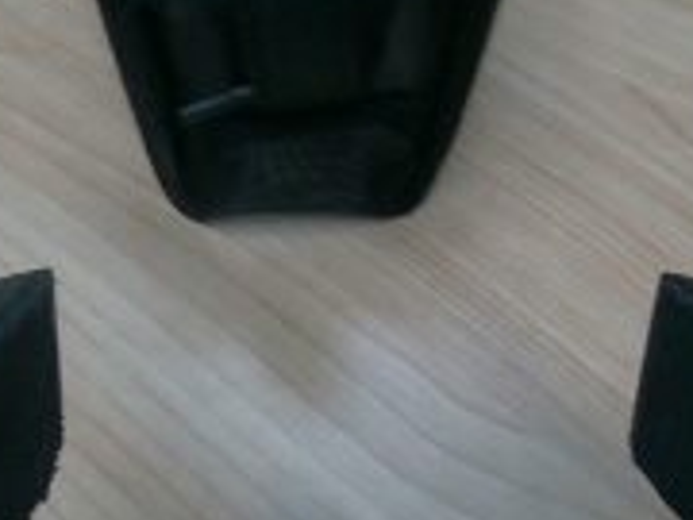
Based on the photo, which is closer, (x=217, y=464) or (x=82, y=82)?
(x=217, y=464)

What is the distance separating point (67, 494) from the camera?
14.3 centimetres

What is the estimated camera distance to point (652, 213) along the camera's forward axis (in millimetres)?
189

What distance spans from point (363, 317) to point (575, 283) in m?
0.044

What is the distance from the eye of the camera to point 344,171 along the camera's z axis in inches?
6.73

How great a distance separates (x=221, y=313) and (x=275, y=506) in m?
0.042

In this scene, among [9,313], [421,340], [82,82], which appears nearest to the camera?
[9,313]

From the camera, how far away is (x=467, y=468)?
151mm

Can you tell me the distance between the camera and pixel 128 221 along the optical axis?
18.3cm

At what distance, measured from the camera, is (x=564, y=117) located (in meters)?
0.208

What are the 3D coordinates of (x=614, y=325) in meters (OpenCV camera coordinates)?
(0.052, 0.013, 0.171)

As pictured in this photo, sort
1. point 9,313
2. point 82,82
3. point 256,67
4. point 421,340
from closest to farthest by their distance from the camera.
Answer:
point 9,313 → point 256,67 → point 421,340 → point 82,82

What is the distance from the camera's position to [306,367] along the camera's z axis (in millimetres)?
162

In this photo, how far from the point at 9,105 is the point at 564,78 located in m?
0.139

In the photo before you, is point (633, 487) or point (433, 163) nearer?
point (633, 487)

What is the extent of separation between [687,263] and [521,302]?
0.037m

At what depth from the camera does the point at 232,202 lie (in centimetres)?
17.5

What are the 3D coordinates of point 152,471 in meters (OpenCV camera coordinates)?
(-0.035, 0.038, 0.147)

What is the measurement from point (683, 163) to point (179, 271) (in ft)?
0.382

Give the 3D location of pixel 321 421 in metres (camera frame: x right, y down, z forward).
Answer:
(-0.005, 0.030, 0.155)

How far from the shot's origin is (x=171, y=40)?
0.143 m

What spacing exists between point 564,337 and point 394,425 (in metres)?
0.039
